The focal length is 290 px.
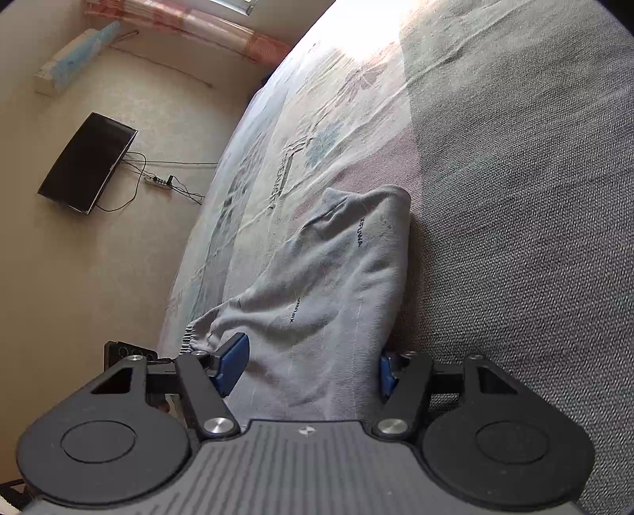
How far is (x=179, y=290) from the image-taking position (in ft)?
3.110

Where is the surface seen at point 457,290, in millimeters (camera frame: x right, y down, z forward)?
(66, 8, 118)

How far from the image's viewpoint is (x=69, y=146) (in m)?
1.368

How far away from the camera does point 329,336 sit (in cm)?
16.7

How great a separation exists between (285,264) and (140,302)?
5.572 ft

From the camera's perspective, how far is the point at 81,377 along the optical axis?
1.282 m

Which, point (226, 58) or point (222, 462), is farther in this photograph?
point (226, 58)

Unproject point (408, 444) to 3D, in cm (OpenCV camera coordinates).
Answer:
(2.0, 3.4, 4.9)

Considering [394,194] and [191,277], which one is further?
[191,277]

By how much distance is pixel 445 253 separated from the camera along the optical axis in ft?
0.430

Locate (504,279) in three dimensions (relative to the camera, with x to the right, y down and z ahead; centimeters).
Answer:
(7.9, 0.3, 9.9)

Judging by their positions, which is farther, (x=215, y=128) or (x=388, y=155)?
(x=215, y=128)

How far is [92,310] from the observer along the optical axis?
55.69 inches

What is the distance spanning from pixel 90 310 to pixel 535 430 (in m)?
1.917

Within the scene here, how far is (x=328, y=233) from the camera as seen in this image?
200 millimetres

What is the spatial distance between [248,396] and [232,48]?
2758 mm

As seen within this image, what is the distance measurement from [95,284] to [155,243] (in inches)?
18.83

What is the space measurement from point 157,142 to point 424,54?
219.8 cm

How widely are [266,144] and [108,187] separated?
1.639 m

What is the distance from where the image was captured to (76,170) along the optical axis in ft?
4.557

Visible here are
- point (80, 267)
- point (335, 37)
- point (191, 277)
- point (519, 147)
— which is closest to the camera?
point (519, 147)

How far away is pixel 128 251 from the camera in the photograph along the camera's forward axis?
5.304 ft

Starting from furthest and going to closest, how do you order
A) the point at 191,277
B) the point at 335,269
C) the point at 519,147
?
the point at 191,277 → the point at 335,269 → the point at 519,147
